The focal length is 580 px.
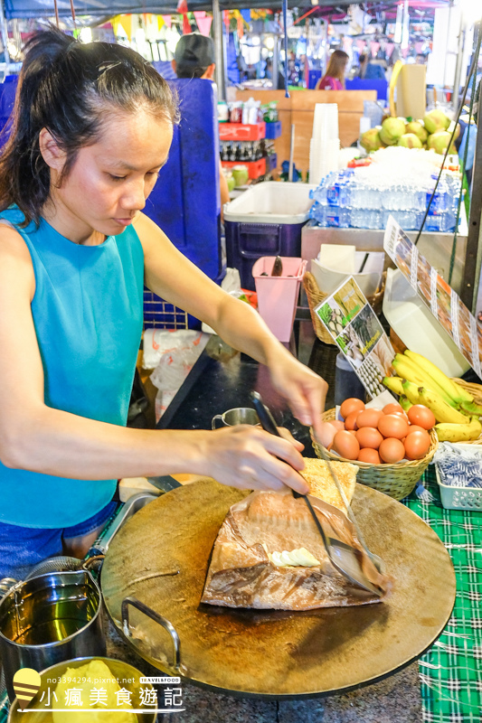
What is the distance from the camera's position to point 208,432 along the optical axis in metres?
0.91

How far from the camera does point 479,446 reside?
153 cm

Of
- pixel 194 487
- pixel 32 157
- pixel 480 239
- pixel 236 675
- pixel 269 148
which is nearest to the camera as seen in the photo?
pixel 236 675

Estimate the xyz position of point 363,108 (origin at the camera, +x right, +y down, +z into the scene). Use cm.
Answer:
(137, -281, 646)

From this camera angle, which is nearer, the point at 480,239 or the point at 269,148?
the point at 480,239

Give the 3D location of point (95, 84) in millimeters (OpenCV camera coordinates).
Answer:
(-241, -458, 959)

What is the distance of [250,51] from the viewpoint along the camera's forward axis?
37.1 ft

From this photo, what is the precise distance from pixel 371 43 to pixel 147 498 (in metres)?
14.2

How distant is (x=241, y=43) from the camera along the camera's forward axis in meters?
11.2

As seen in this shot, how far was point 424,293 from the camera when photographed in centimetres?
188

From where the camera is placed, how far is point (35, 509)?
4.26ft

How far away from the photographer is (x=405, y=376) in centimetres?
186

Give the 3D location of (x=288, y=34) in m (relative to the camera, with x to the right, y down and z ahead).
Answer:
(0.81, -5.52, 9.80)

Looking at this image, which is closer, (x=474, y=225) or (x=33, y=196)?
(x=33, y=196)

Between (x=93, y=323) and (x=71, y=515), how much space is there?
0.45 metres

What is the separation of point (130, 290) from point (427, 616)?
35.7 inches

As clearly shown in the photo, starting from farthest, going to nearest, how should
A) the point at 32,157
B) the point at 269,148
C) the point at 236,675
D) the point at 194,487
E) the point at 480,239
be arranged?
the point at 269,148, the point at 480,239, the point at 194,487, the point at 32,157, the point at 236,675

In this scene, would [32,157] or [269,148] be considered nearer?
[32,157]

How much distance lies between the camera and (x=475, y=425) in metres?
1.69

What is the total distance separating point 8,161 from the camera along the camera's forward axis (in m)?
1.10

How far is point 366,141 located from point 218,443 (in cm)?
403

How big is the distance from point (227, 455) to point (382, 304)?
165 cm

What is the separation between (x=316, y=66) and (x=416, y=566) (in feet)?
50.1
